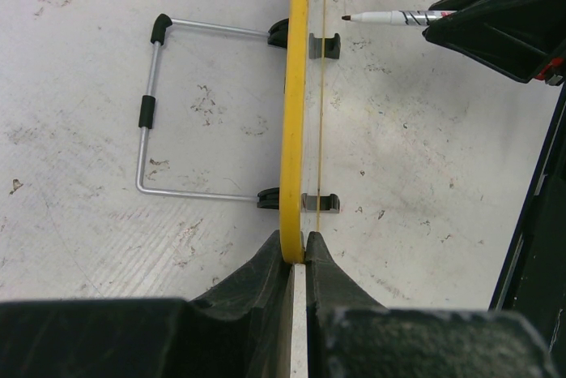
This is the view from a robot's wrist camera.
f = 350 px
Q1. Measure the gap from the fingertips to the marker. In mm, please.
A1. 185mm

